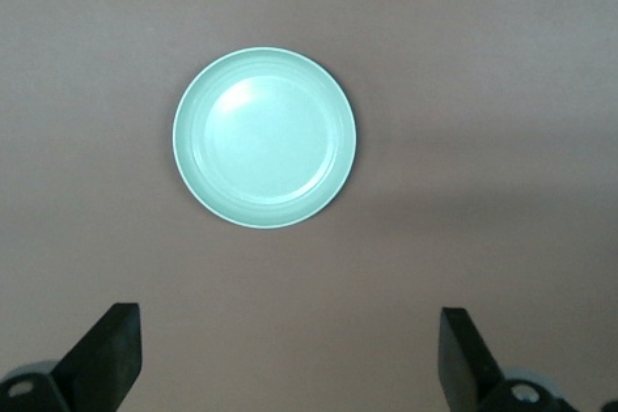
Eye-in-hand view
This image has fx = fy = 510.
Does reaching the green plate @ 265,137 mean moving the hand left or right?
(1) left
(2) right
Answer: 1
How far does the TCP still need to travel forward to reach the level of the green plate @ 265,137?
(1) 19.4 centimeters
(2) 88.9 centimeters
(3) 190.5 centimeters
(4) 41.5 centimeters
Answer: 4
